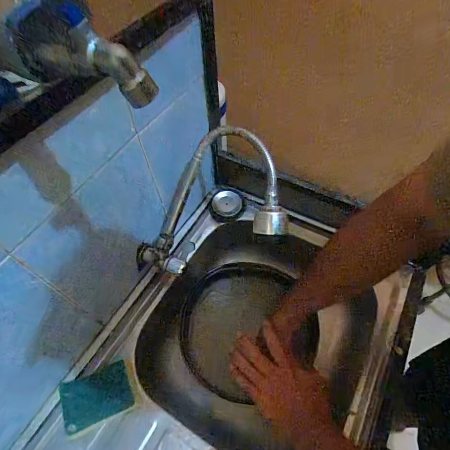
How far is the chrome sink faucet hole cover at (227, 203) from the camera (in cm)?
64.3
